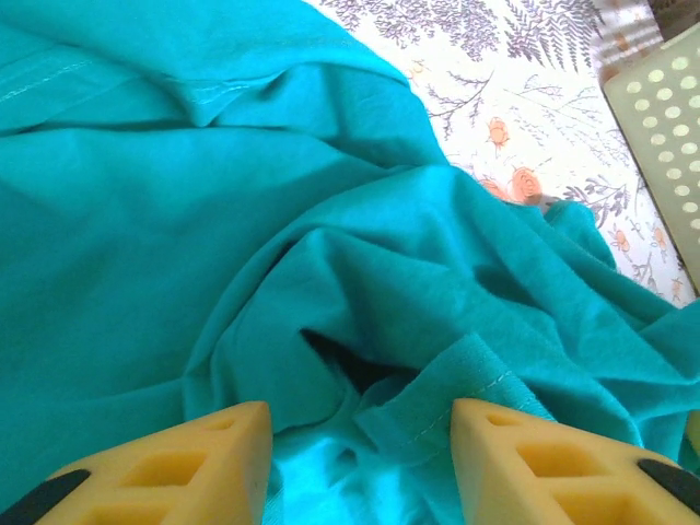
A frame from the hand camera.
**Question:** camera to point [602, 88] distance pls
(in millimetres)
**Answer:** I'd say 345 mm.

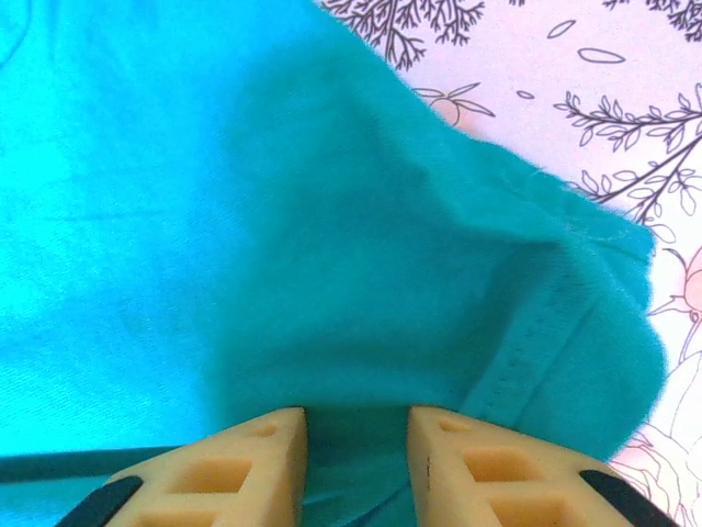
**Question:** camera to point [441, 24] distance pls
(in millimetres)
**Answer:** I'd say 87 mm.

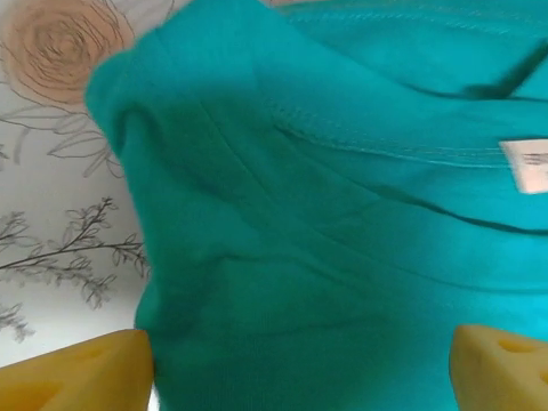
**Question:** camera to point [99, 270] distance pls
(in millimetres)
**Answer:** I'd say 147 mm.

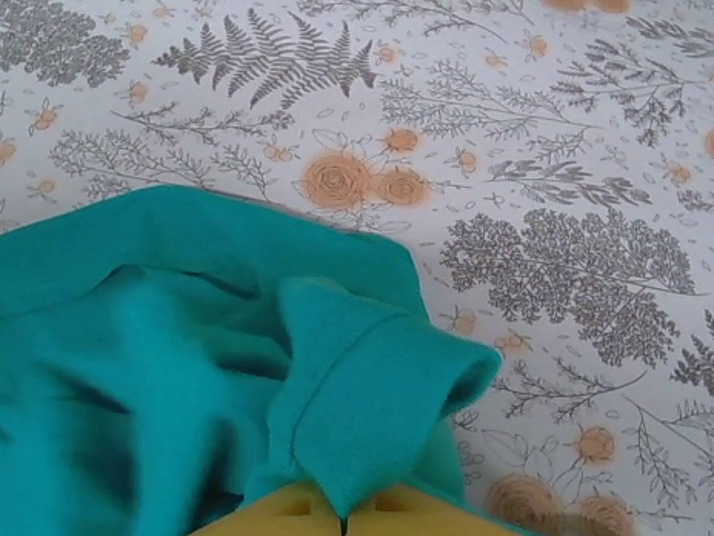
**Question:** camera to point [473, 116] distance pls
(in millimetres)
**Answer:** I'd say 422 mm.

